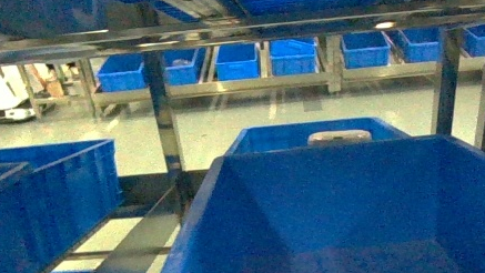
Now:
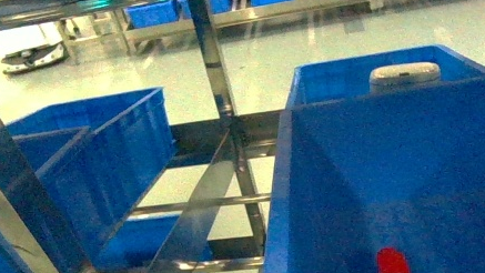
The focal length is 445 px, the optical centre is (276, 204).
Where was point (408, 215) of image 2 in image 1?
[332, 263]
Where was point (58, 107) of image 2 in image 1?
[6, 151]
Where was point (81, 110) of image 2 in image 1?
[30, 156]
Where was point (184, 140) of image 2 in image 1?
[132, 192]
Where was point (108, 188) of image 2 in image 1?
[41, 226]
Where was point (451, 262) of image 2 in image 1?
out of view
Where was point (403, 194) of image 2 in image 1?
[328, 244]
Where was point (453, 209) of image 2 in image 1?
[373, 258]
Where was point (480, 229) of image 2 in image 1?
out of view
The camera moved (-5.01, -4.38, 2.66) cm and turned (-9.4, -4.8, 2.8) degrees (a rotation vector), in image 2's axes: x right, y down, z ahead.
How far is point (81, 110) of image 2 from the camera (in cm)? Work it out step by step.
Match in image 1: (30, 156)
Lens distortion: small
With the camera's turn undone = (30, 156) rotated by (9.4, 4.8, -2.8) degrees = (67, 95)
Shift in y = 95 − 110 = -15 px
Pixels from centre = 95 − 204 = -109 px
Depth = (focal length × move down − pixels from centre × move ahead) / shift = (445 × (-4.38) − (-109) × 2.66) / (-15) = (-1949.1 − (-289.94)) / (-15) = -1659.16 / (-15) = 110.6 cm
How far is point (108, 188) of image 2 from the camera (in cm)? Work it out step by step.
Match in image 1: (41, 226)
Lens distortion: small
With the camera's turn undone = (41, 226) rotated by (9.4, 4.8, -2.8) degrees = (86, 164)
Shift in y = 164 − 188 = -24 px
Pixels from centre = 164 − 204 = -40 px
Depth = (focal length × move down − pixels from centre × move ahead) / shift = (445 × (-4.38) − (-40) × 2.66) / (-24) = (-1949.1 − (-106.4)) / (-24) = -1842.7 / (-24) = 76.8 cm
